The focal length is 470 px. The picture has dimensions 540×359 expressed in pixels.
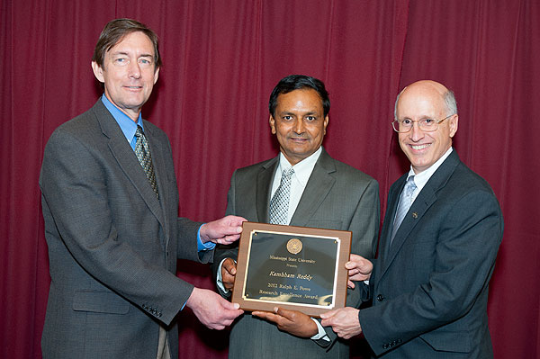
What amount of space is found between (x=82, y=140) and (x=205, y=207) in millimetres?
1511

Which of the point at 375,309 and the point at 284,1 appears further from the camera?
the point at 284,1

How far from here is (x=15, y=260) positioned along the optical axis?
11.7 feet

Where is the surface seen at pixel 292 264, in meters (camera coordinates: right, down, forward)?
(0.11, 0.40, 2.19)

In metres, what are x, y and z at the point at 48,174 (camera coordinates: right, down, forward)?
(-0.97, -0.02, 2.06)

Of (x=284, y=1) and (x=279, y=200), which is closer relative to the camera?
(x=279, y=200)

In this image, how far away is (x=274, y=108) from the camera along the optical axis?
8.79ft

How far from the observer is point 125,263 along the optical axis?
6.68ft

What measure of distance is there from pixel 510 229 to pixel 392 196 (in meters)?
1.31

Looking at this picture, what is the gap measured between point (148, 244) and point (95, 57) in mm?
956

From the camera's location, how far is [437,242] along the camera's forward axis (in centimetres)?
200

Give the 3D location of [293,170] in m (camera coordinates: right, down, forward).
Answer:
(0.13, -0.05, 2.56)

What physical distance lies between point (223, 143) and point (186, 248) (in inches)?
39.9

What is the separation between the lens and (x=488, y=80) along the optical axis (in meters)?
3.24

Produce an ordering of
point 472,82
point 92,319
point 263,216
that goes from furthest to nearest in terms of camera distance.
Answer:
point 472,82 → point 263,216 → point 92,319

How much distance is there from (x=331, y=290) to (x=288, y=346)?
390 mm

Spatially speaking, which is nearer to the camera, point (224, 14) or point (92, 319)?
point (92, 319)

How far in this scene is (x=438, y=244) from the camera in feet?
6.51

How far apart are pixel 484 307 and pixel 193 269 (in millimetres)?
2089

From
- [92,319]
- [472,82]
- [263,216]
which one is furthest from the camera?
[472,82]

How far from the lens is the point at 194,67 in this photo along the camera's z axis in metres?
3.42

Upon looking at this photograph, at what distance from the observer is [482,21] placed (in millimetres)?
3207

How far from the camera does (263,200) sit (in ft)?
8.27
